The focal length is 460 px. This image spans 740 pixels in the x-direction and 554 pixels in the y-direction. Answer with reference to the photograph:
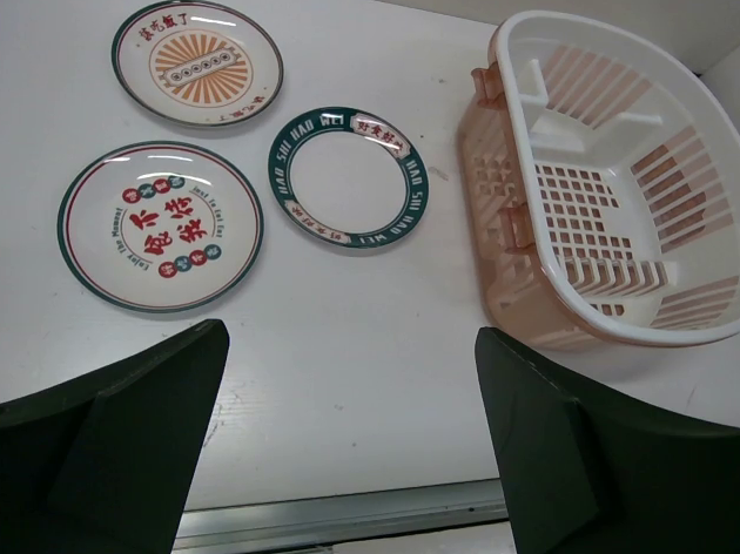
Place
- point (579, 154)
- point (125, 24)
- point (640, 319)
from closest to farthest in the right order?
point (125, 24) → point (640, 319) → point (579, 154)

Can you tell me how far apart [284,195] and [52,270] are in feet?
0.81

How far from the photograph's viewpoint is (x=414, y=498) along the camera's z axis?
468mm

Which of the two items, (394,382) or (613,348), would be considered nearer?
(394,382)

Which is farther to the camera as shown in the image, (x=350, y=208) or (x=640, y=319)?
(x=640, y=319)

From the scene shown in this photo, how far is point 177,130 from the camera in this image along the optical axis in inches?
21.23

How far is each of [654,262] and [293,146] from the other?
0.52 meters

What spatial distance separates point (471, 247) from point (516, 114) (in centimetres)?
18.1

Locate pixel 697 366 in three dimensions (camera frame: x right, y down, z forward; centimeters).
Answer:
(45.1, 12.4, 63.1)

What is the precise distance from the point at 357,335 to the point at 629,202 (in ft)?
1.54

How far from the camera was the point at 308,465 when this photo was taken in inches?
17.77

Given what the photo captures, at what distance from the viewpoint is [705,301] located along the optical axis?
54.1 centimetres

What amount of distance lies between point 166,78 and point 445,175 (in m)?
0.37

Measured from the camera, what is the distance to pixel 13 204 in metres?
0.46

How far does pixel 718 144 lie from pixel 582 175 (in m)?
0.17

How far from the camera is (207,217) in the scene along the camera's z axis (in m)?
0.51

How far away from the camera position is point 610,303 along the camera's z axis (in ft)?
2.02

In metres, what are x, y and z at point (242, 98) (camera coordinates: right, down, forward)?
(-0.160, -0.225, 0.578)

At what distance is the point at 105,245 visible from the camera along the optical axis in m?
0.47

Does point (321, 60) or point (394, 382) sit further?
point (321, 60)

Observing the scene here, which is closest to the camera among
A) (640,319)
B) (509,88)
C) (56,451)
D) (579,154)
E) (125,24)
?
(56,451)

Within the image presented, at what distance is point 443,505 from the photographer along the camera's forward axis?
0.47 m

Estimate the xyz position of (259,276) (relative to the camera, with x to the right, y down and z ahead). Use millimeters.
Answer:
(-121, -1, 505)
